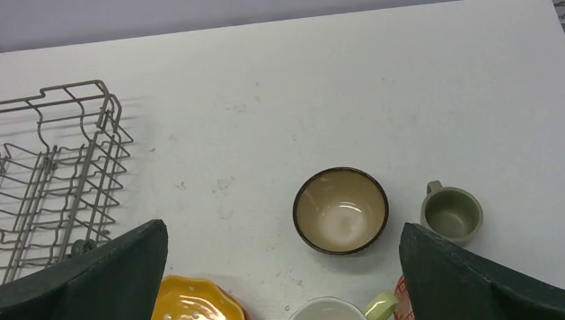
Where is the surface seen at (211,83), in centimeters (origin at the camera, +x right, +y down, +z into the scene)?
(-12.5, -13.5, 69.8)

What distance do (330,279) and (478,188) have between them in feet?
0.732

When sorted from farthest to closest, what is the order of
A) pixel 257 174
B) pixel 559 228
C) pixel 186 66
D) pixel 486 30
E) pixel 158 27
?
pixel 158 27 > pixel 186 66 > pixel 486 30 > pixel 257 174 > pixel 559 228

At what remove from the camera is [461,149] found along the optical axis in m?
0.527

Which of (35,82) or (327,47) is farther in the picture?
(35,82)

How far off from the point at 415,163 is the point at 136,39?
1.996 ft

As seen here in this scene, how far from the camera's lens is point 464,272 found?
0.092m

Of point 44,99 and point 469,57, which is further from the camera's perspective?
point 44,99

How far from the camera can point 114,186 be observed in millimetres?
621

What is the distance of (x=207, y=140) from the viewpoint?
2.068 ft

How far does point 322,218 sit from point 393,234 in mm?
91

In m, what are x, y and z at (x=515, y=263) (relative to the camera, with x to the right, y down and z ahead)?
(0.269, 0.120, 0.436)

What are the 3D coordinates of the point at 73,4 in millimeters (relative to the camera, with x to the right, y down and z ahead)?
(-403, -298, 768)

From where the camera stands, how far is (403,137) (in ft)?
1.824

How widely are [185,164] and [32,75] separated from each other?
0.460 metres

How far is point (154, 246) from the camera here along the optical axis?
0.433 feet

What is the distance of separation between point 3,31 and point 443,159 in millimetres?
910

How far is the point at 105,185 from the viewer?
2.056 feet

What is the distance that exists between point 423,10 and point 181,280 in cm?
58.8

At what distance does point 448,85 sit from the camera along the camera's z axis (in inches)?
23.13

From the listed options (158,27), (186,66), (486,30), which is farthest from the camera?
(158,27)

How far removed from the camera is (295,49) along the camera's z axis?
0.698 meters

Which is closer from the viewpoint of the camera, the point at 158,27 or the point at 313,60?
the point at 313,60
